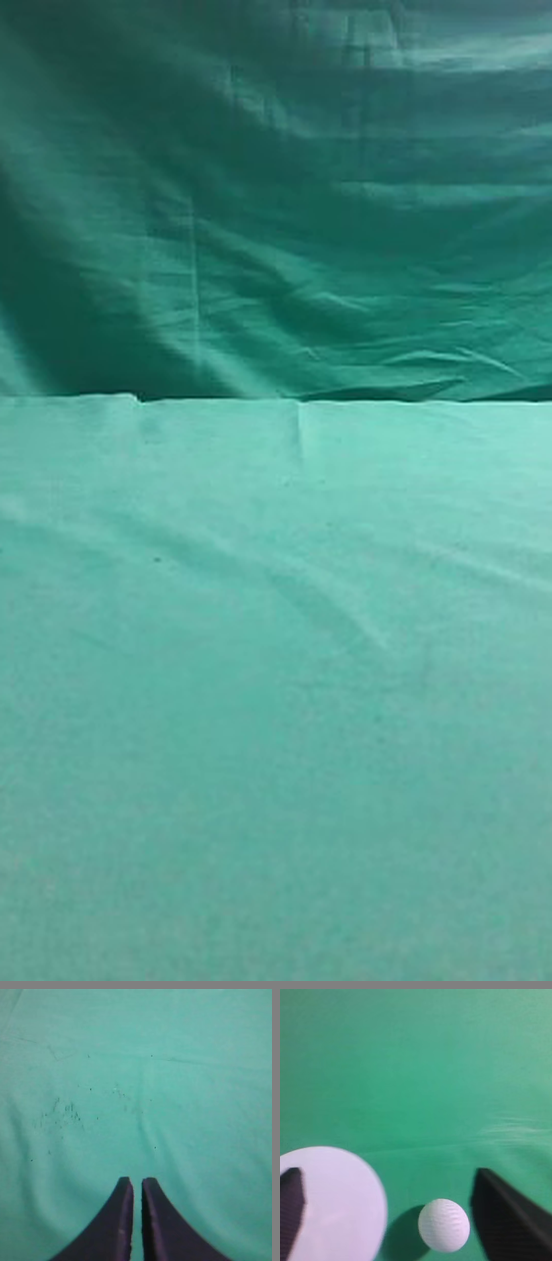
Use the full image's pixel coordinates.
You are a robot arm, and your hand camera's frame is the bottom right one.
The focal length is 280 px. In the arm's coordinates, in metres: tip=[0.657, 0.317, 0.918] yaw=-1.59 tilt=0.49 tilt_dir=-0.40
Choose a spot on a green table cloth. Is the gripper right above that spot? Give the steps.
Green table cloth: at (419, 1085)
Spot straight below the gripper: (364, 1166)
Offset right in the picture ≈ 0.046 m
Offset up in the picture ≈ 0.066 m
Picture right, in the arm's axes = (cos(yaw), sin(yaw)) = (cos(-1.59), sin(-1.59)) = (-0.019, -1.000)
Picture up, in the arm's axes = (-sin(yaw), cos(yaw)) = (1.000, -0.019)
Move = offset right × picture right + offset up × picture up = 0.046 × (-0.019, -1.000) + 0.066 × (1.000, -0.019) = (0.065, -0.047) m
Target = tip + move = (0.657, 0.317) + (0.065, -0.047) = (0.722, 0.270) m
Length of the move = √(0.065² + (-0.047)²) = 0.080 m
Lined up (within 0.02 m)? 0.080 ≥ 0.02, so no
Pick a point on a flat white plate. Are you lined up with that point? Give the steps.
Flat white plate: at (346, 1204)
Spot straight below the gripper: (364, 1166)
Offset right in the picture ≈ -0.014 m
Offset up in the picture ≈ -0.028 m
Picture right, in the arm's axes = (cos(yaw), sin(yaw)) = (cos(-1.59), sin(-1.59)) = (-0.019, -1.000)
Picture up, in the arm's axes = (-sin(yaw), cos(yaw)) = (1.000, -0.019)
Move = offset right × picture right + offset up × picture up = -0.014 × (-0.019, -1.000) + (-0.028) × (1.000, -0.019) = (-0.028, 0.015) m
Target = tip + move = (0.657, 0.317) + (-0.028, 0.015) = (0.629, 0.332) m
Length of the move = √((-0.028)² + 0.015²) = 0.032 m
Lined up (within 0.02 m)? 0.032 ≥ 0.02, so no
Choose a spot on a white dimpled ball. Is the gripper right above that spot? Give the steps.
White dimpled ball: at (443, 1225)
Spot straight below the gripper: (364, 1166)
Offset right in the picture ≈ 0.057 m
Offset up in the picture ≈ -0.042 m
Picture right, in the arm's axes = (cos(yaw), sin(yaw)) = (cos(-1.59), sin(-1.59)) = (-0.019, -1.000)
Picture up, in the arm's axes = (-sin(yaw), cos(yaw)) = (1.000, -0.019)
Move = offset right × picture right + offset up × picture up = 0.057 × (-0.019, -1.000) + (-0.042) × (1.000, -0.019) = (-0.043, -0.056) m
Target = tip + move = (0.657, 0.317) + (-0.043, -0.056) = (0.614, 0.261) m
Length of the move = √((-0.043)² + (-0.056)²) = 0.071 m
Lined up (within 0.02 m)? 0.071 ≥ 0.02, so no
